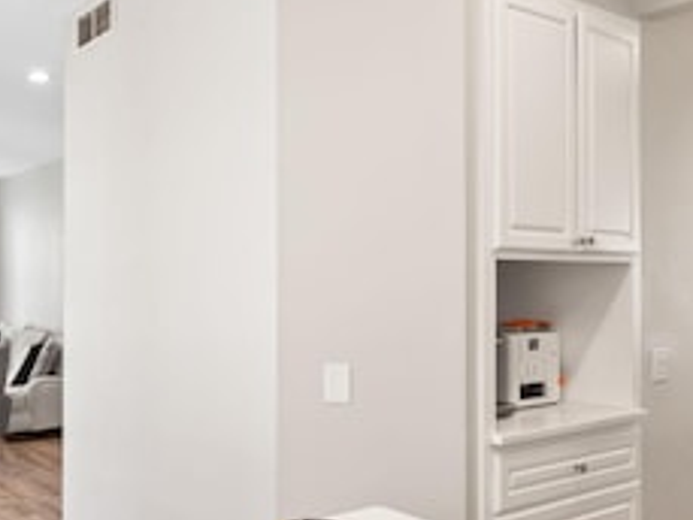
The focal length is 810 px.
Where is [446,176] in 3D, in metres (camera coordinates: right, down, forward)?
(0.27, -0.26, 2.65)

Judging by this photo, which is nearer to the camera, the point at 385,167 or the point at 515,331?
the point at 385,167

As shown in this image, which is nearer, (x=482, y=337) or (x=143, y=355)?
(x=482, y=337)

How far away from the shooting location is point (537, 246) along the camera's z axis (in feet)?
9.39

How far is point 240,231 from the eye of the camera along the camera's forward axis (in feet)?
9.18

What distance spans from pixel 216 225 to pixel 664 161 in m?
1.84

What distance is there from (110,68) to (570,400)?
92.0 inches

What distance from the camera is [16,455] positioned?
20.1 feet

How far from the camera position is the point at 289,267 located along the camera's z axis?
2.65 metres

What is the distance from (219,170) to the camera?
2890mm

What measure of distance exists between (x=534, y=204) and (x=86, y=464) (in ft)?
7.51

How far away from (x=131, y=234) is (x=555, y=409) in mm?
1776

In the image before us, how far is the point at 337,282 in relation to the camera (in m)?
2.66

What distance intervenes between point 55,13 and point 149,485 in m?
2.32

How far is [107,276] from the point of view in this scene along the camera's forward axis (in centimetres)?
350

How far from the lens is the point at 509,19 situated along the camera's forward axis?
2789mm

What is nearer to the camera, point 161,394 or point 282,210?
point 282,210

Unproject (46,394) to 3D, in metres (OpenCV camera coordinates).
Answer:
(-2.64, 1.19, 6.68)

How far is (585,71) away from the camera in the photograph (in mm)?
3074

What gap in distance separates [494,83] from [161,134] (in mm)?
1251

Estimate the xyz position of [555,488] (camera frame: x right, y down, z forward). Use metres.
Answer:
(0.64, 0.75, 2.88)
